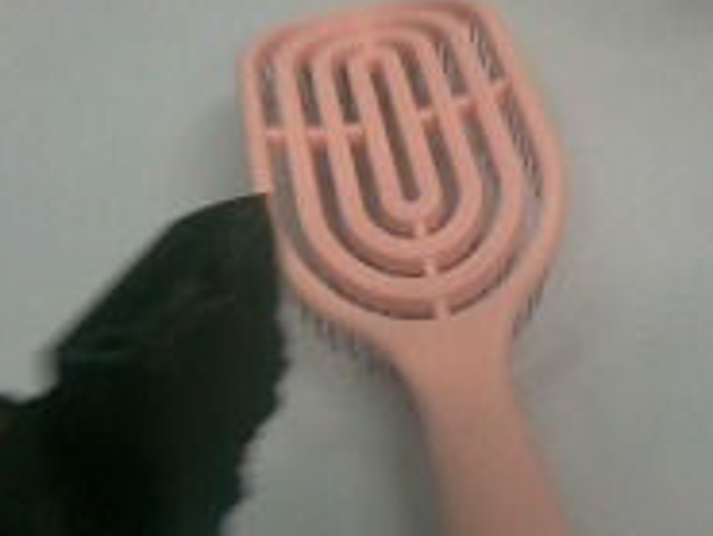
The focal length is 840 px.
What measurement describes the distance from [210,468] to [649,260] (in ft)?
0.523

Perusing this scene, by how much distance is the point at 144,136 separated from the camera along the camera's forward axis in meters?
0.266

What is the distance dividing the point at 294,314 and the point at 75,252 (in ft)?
0.224

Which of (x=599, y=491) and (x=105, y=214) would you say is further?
(x=105, y=214)

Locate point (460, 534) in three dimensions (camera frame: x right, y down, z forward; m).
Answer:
(0.020, 0.049, 0.157)

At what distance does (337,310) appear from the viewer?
0.610 feet

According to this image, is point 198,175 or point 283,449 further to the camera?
point 198,175

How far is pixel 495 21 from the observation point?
219mm

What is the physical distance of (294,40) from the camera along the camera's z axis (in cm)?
23.0

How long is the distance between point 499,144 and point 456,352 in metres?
0.053

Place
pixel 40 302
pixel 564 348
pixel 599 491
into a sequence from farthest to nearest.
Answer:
pixel 40 302 → pixel 564 348 → pixel 599 491

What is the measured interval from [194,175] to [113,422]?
7.39 inches

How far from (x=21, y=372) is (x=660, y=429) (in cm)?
15.8

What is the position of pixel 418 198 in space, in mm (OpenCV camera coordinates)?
(15, -17, 200)

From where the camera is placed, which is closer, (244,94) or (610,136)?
(244,94)

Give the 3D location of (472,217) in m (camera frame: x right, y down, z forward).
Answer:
(0.027, -0.012, 0.191)

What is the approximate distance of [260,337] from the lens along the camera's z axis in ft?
0.308

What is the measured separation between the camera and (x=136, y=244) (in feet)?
0.793

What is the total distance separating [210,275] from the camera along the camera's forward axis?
8.5cm

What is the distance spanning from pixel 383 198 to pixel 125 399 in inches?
5.14

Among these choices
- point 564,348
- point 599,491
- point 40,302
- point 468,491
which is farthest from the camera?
point 40,302

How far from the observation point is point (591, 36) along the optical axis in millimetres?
262

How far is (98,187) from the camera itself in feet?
0.842
